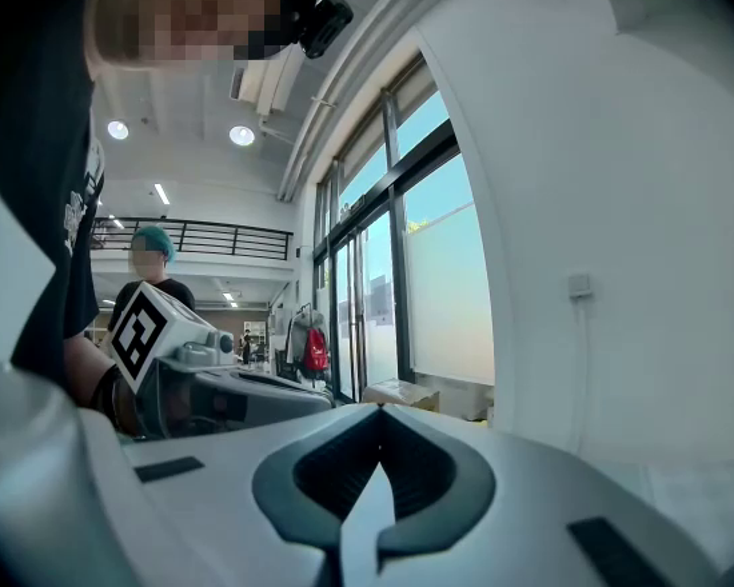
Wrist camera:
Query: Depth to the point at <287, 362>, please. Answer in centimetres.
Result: 303.8 cm
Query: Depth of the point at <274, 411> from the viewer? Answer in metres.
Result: 0.124 m
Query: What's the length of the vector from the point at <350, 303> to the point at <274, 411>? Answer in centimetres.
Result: 250.6 cm
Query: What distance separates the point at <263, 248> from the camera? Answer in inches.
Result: 177.4 in
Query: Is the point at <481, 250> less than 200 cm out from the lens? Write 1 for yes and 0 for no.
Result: 1
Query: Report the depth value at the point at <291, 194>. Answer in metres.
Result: 4.879 m
